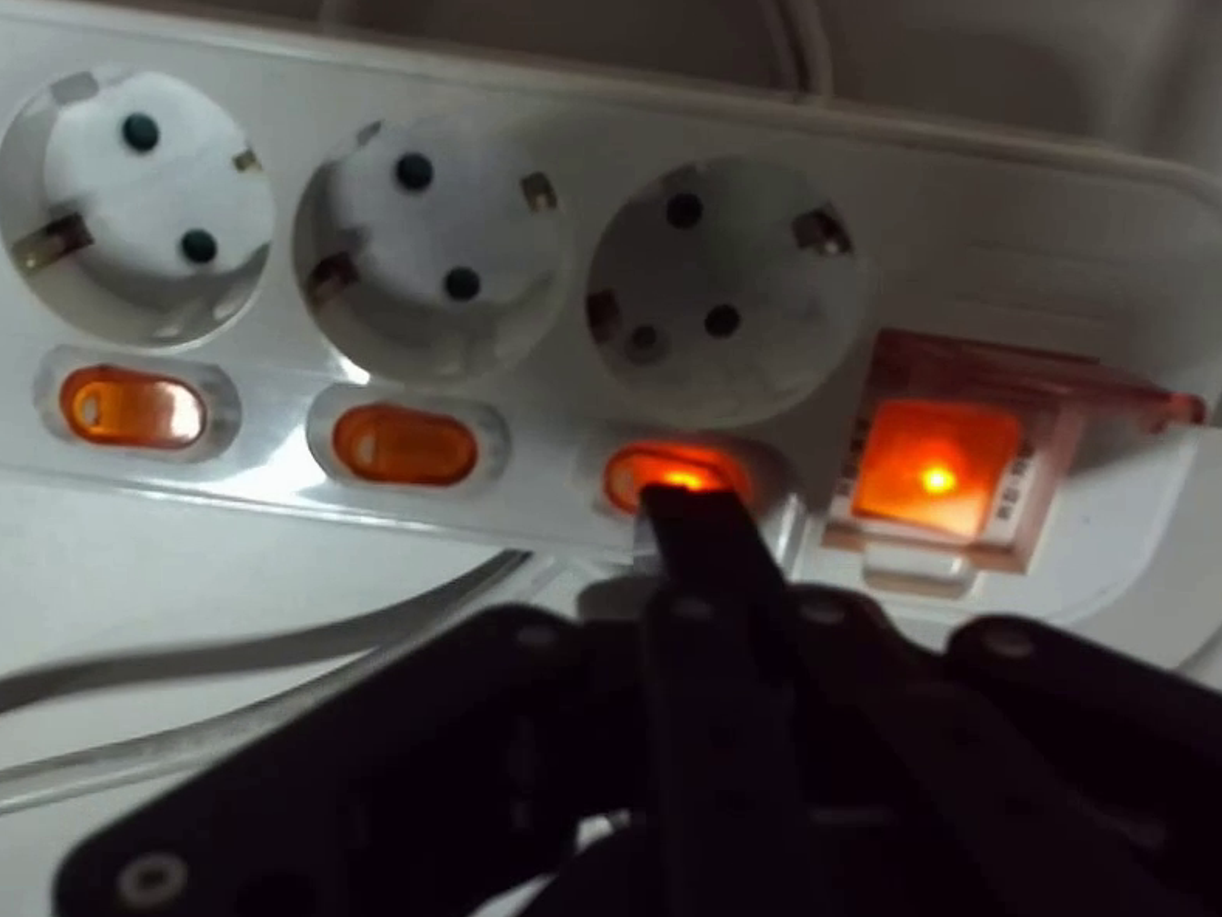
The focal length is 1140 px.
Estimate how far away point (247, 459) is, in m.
0.178
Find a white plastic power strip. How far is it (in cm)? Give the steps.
Position in the image: (1032, 242)
Opposite edges: (316, 514), (383, 47)
Size in the image = √((383 - 316)² + (514 - 47)²) = 472 px
Actual size ≈ 7.2 cm
Distance from the camera = focal length · actual size / size in the image = 1140 · 7.2 / 472 = 17.4 cm
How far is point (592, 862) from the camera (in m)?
0.091
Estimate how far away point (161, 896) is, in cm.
8.3
